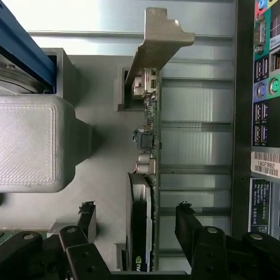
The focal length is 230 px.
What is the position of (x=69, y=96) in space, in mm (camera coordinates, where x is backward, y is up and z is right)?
(-176, 34, -55)

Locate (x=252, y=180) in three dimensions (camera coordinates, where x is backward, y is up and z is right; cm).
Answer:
(-20.4, -3.5, 9.6)

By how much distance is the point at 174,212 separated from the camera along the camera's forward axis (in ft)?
0.71

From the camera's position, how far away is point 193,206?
21.7 cm

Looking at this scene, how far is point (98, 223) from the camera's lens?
0.668ft

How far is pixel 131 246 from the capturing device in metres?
0.13

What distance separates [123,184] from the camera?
0.676 feet

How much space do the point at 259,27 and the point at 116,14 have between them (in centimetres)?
12.0

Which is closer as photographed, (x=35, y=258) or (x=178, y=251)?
(x=35, y=258)

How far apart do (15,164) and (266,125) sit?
18.2 cm

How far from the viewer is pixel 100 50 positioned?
0.678 feet

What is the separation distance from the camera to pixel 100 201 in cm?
20.4

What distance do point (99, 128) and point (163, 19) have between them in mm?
130

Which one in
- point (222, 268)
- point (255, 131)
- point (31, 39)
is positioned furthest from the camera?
point (255, 131)

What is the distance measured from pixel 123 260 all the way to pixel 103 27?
201 mm

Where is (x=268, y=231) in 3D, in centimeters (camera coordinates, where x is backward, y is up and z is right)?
(-20.5, -7.9, 11.1)

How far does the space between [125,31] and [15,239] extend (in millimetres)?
187

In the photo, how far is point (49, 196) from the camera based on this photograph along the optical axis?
199mm

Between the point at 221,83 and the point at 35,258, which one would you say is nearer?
the point at 35,258

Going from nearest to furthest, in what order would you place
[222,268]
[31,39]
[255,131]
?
1. [222,268]
2. [31,39]
3. [255,131]

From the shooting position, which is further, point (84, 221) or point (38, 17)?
point (38, 17)

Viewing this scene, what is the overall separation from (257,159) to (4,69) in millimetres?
192

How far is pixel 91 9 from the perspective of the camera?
0.673 feet
